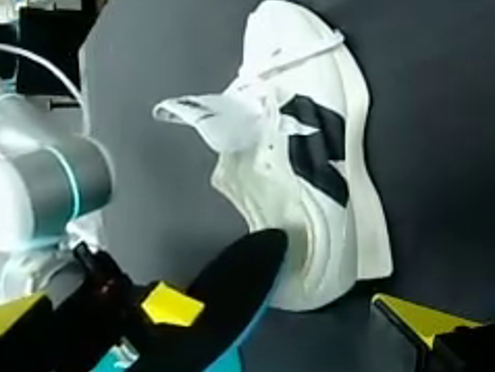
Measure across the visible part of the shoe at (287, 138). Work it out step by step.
True size ≈ 21.8 cm
Edges: (241, 65), (374, 276)
Size in the image = √((374 - 241)² + (276 - 65)²) = 249 px
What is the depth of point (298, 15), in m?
0.389
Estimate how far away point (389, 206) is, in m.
0.352
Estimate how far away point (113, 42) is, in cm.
96.7
